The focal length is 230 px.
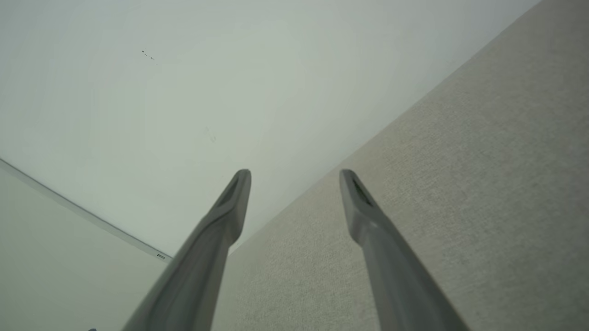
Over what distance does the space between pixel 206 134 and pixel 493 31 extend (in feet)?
2.44

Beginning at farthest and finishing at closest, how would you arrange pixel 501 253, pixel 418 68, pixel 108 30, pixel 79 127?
1. pixel 79 127
2. pixel 108 30
3. pixel 418 68
4. pixel 501 253

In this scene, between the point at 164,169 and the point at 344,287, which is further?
the point at 164,169

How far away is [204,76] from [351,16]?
387 millimetres

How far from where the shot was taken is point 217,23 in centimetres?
52.3

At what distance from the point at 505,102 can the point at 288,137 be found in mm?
475

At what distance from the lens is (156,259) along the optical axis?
39.84 inches

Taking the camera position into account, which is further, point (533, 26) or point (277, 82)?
point (277, 82)

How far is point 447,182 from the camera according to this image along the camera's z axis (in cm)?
23.1

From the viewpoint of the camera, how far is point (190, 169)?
75.9 cm

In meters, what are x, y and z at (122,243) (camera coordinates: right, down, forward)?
(-0.748, 0.357, 0.960)

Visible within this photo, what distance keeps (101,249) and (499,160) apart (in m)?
1.26

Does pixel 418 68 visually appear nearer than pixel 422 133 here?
No

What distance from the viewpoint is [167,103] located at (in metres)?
0.65

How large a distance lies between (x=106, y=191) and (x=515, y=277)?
1.17 meters

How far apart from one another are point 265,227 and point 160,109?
46.5cm

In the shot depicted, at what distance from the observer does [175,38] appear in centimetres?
55.3

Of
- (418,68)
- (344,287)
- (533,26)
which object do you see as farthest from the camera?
(418,68)

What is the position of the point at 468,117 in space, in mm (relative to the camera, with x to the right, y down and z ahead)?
(209, -54, 263)

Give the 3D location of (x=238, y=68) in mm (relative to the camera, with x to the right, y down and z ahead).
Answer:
(-139, -239, 567)

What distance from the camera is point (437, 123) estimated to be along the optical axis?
0.992 ft

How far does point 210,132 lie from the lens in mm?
672

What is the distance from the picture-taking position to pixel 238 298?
1.432ft
